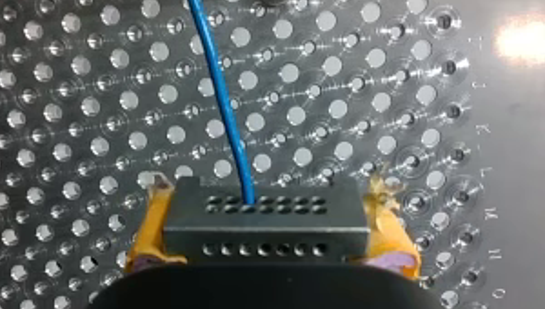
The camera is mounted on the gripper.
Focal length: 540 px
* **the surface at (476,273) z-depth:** 26.4 cm
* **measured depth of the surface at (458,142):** 25.5 cm
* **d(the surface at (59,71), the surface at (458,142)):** 19.6 cm
